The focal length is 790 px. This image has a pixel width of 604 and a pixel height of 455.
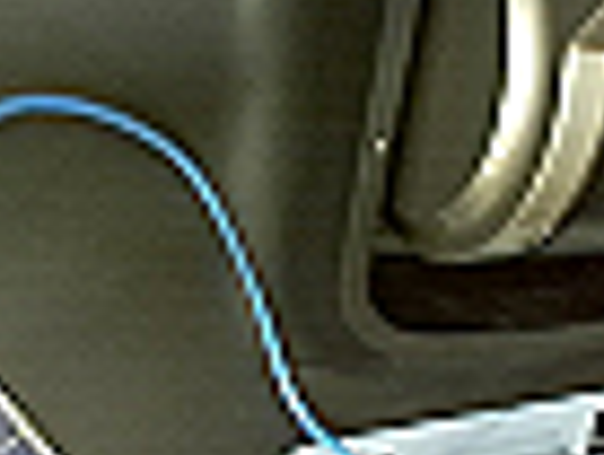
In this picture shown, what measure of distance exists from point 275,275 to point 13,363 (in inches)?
3.49

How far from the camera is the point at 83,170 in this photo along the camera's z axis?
0.250m

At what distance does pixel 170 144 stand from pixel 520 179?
0.110m

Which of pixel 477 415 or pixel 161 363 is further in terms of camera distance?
pixel 477 415

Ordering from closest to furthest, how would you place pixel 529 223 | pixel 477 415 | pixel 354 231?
pixel 529 223 → pixel 354 231 → pixel 477 415

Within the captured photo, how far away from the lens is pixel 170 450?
0.293 m

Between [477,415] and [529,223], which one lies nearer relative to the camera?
[529,223]

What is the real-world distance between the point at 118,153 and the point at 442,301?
14.4 cm

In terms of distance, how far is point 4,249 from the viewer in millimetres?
248

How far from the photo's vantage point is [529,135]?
0.689 feet

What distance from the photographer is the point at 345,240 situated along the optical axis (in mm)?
267

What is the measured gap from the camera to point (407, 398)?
329 millimetres

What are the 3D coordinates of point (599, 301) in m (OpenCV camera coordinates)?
(0.137, 0.034, 0.346)

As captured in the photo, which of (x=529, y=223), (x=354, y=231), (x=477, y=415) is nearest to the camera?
(x=529, y=223)

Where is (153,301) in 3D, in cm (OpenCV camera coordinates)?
(-4.9, 2.5, 27.2)

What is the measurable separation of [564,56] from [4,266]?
0.572 feet

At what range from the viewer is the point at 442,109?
0.237m

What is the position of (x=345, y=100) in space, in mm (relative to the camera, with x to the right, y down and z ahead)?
(15, -41, 256)

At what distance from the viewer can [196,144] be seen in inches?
10.38

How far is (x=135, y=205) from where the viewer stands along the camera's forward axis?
26.0 centimetres

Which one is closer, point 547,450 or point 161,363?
point 161,363

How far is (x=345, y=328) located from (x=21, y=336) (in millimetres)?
112

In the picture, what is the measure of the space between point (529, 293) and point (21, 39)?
22.6cm
